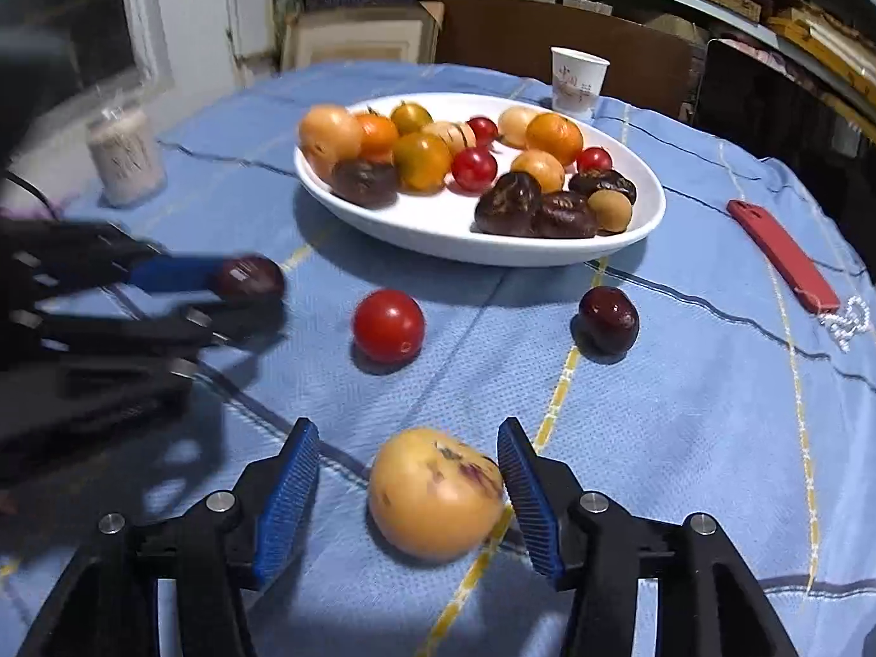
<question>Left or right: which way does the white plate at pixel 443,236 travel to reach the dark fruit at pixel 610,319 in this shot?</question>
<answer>Right.</answer>
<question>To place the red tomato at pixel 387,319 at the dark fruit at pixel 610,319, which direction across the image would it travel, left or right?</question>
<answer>Right.</answer>
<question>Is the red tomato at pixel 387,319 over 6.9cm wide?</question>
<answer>No.</answer>
